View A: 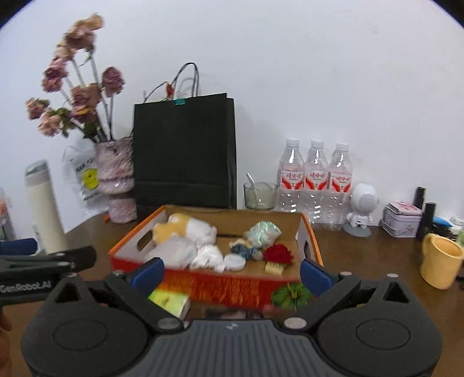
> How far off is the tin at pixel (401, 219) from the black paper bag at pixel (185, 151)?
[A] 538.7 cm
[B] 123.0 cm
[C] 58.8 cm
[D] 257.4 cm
[C]
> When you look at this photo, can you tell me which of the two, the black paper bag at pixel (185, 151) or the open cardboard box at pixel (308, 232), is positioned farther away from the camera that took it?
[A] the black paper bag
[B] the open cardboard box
[A]
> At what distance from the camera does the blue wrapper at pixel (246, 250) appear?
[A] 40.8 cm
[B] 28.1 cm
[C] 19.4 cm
[A]
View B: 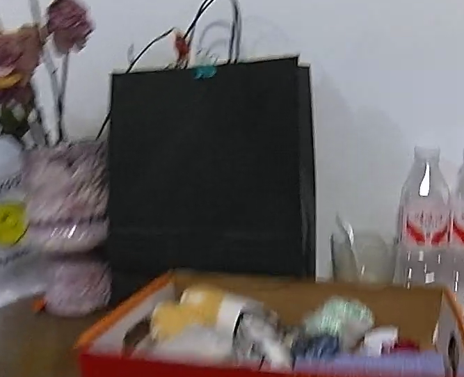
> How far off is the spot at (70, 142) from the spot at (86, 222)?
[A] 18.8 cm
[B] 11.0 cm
[B]
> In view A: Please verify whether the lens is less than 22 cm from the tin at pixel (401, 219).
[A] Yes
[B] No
[B]
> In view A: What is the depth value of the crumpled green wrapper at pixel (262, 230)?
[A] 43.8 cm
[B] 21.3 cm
[A]
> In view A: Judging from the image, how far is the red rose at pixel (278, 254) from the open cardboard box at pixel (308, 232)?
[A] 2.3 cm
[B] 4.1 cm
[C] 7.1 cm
[C]
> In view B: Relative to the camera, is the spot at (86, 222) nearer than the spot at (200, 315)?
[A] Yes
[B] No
[B]
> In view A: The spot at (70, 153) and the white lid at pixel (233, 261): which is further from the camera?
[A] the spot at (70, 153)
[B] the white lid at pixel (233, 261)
[A]
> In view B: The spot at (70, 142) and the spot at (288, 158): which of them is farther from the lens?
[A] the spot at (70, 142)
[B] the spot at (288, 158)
[A]
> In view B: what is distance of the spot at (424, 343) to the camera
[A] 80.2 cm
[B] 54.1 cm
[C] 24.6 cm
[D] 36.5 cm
[B]
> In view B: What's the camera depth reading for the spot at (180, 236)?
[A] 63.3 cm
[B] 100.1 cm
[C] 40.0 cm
[A]
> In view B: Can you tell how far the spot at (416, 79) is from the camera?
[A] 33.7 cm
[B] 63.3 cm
[B]
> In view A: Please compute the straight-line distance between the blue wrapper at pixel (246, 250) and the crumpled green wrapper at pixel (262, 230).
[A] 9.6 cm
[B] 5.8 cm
[B]
